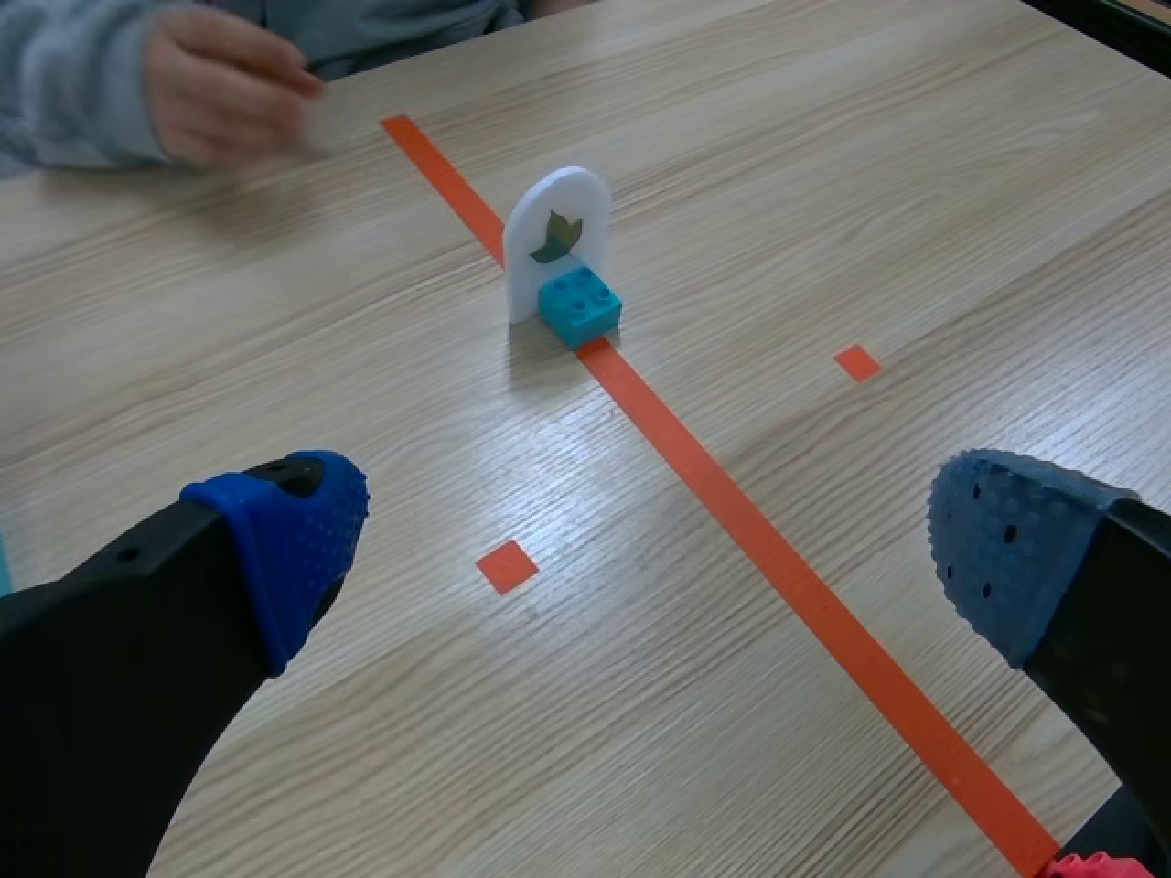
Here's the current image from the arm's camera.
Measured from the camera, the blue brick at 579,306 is 36.1cm away.
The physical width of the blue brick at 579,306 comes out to 3.5cm.
